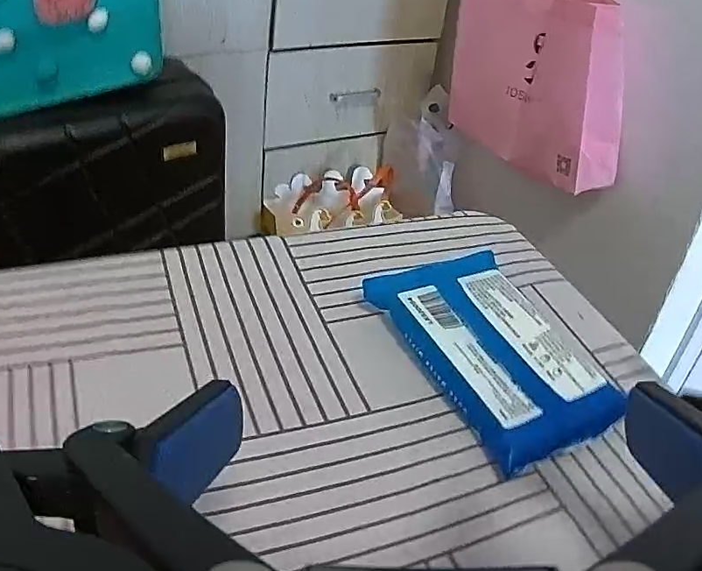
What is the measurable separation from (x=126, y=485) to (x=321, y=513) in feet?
0.543

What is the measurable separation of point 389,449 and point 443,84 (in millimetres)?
1018

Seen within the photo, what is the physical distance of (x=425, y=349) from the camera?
11.88 inches

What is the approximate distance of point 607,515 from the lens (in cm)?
24.9

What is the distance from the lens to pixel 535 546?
235 mm

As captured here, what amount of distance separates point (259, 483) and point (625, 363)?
20.1 cm

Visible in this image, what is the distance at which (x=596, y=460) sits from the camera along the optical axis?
0.272 meters

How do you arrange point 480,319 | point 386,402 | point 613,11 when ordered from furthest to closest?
point 613,11 → point 480,319 → point 386,402

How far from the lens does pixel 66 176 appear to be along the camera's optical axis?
752 mm

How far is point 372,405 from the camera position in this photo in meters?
0.287

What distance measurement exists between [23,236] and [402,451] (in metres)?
0.682

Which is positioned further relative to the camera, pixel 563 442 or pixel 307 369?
pixel 307 369

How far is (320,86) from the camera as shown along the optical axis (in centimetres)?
112.2

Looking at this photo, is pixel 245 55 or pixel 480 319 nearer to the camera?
pixel 480 319

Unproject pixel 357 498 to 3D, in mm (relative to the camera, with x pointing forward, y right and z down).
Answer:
(247, 1, 84)

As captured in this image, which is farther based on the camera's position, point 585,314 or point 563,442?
point 585,314

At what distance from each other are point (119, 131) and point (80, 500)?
750 millimetres

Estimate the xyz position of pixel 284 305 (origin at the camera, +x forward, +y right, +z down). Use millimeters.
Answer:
(333, -34, 10)

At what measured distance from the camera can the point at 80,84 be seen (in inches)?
29.41

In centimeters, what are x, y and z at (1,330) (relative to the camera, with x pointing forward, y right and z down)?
(28.9, -17.3, 2.5)

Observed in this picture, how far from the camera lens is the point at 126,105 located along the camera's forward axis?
777mm

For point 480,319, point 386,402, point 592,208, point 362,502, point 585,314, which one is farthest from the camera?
point 592,208

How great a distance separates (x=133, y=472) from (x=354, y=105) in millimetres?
1147
